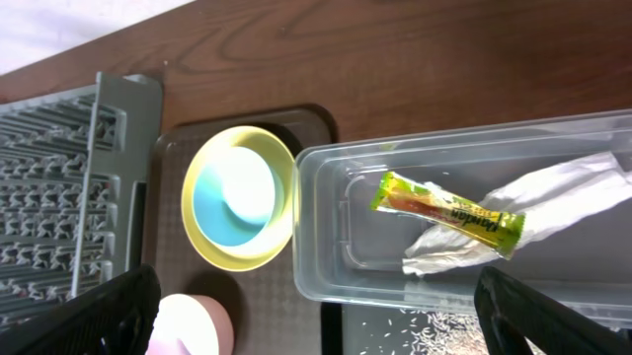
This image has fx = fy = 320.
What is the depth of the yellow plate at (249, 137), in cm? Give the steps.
Physical span ≈ 18.6 cm
Edge pixels: (234, 270), (239, 126)
Span in the image = √((239 − 234)² + (270 − 126)²) = 144 px
Depth = focal length × physical span ÷ span in the image = 320 × 18.6 ÷ 144 = 41.3 cm
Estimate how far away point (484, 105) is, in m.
0.33
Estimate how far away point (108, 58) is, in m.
0.60
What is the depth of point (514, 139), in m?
0.25
